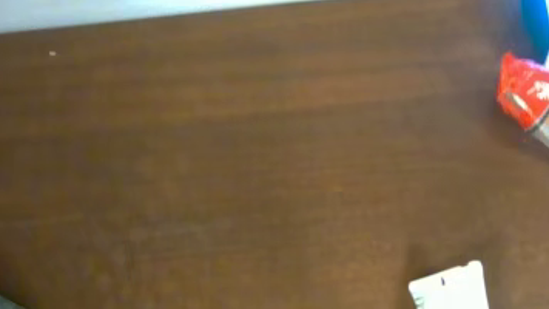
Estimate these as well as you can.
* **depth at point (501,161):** 49.8 centimeters.
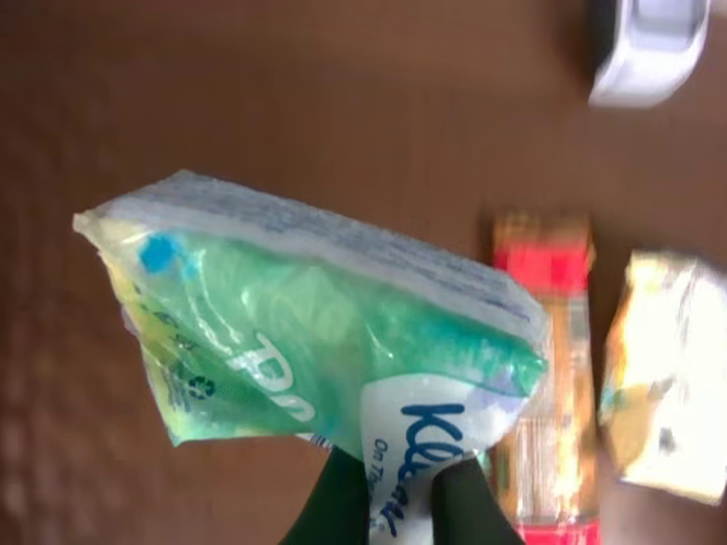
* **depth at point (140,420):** 38.1 centimeters.
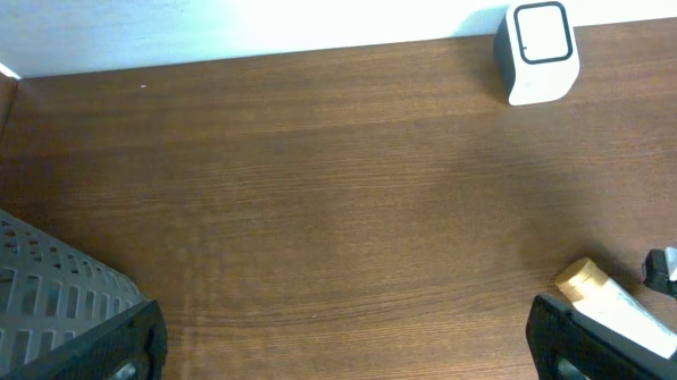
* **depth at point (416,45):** 59.8 centimeters.
